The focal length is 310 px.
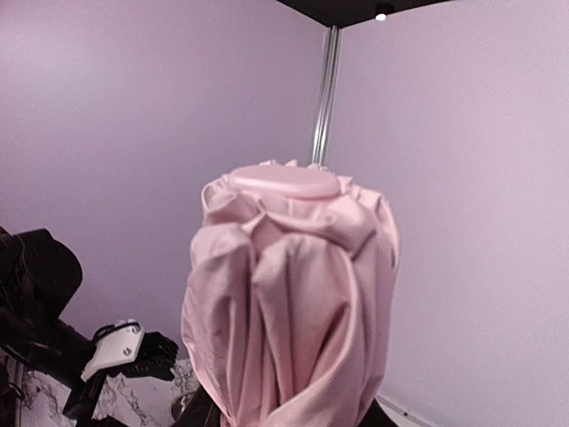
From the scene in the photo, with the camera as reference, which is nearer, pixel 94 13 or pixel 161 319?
pixel 94 13

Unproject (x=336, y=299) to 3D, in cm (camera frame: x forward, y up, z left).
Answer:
(6.2, -1.8, -1.3)

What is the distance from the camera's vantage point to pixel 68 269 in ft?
0.677

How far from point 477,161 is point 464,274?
0.226m

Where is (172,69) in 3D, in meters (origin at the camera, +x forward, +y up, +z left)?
(0.590, 0.307, 0.228)

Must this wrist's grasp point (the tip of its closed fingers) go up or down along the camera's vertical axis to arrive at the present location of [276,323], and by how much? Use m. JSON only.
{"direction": "up", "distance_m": 0.029}

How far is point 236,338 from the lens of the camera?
0.061 m

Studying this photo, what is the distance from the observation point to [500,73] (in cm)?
46.6

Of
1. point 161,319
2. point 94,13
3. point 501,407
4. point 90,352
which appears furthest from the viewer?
point 161,319

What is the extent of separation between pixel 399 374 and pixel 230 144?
67.2 cm

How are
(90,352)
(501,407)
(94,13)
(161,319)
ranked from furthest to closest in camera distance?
(161,319) → (94,13) → (501,407) → (90,352)

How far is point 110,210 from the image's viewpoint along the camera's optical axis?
1.837 ft

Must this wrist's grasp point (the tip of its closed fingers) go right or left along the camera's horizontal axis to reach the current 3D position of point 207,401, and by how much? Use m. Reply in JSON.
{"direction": "left", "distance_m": 0.019}

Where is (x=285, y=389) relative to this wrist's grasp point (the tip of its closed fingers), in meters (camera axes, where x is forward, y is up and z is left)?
(-0.033, 0.013, -0.001)

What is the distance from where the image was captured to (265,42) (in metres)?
0.719

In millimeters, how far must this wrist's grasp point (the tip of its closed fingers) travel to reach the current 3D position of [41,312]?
217

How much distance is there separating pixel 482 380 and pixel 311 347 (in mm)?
629

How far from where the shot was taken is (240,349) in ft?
0.202

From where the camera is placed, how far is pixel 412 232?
62.7 centimetres

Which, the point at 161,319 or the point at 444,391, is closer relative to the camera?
the point at 444,391

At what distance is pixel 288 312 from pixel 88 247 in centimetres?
61.6

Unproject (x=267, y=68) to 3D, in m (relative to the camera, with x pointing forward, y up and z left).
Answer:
(0.737, 0.370, 0.026)

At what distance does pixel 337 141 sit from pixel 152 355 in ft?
2.424

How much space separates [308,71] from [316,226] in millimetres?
867

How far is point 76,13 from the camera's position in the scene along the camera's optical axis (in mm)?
432

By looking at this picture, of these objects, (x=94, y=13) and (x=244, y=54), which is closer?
(x=94, y=13)

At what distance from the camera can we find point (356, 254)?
6.7 cm
